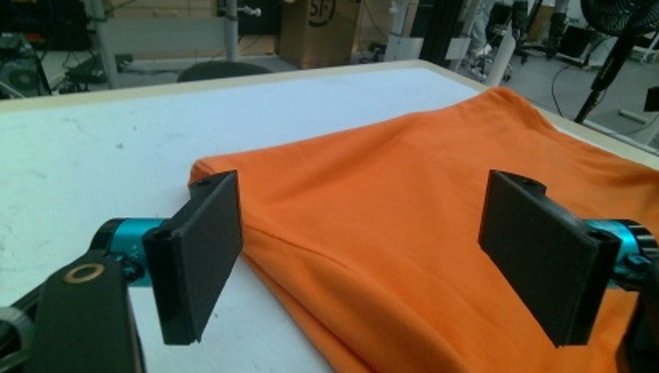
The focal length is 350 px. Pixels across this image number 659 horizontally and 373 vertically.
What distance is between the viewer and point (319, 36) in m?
2.519

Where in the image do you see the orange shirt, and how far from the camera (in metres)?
(440, 189), 0.303 metres

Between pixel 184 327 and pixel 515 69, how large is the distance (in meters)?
3.765

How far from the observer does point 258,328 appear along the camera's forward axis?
0.178m

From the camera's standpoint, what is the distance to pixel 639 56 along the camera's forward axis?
3870 millimetres

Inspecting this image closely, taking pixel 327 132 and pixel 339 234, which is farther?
pixel 327 132

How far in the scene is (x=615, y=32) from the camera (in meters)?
1.315

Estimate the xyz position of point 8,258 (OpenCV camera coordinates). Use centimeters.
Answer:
(-17.6, 4.0, 19.0)

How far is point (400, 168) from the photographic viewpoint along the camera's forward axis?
31.8 centimetres

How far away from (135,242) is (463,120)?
0.421 m

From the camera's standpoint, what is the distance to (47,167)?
0.839 feet

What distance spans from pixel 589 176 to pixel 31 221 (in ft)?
1.563

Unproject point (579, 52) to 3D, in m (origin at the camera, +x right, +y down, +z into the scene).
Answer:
(2.498, -1.341, 3.431)

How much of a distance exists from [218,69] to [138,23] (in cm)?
74.0

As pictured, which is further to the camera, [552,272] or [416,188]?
[416,188]

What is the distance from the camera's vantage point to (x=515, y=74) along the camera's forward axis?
306.6 centimetres

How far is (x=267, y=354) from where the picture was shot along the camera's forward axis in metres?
0.168

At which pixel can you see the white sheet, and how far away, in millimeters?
[87,148], 282 millimeters

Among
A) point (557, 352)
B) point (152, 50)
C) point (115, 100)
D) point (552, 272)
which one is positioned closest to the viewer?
point (552, 272)
